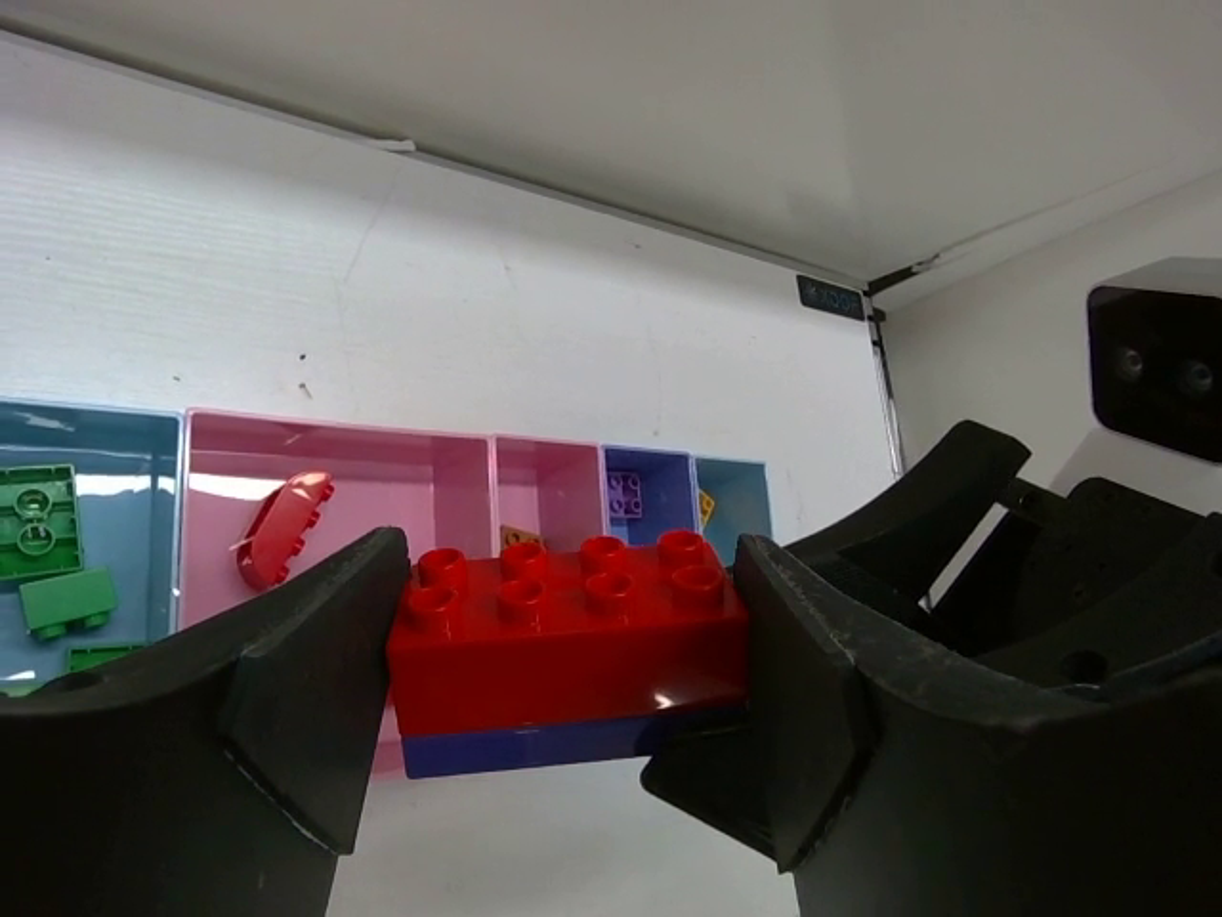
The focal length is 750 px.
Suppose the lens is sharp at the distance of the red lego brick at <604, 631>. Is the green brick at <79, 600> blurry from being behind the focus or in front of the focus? Behind the focus.
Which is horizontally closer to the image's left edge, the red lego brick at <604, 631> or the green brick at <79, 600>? The green brick.
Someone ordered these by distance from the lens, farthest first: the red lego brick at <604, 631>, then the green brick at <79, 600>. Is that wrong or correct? Wrong.
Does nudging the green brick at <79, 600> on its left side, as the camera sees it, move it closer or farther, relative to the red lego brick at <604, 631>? Closer.
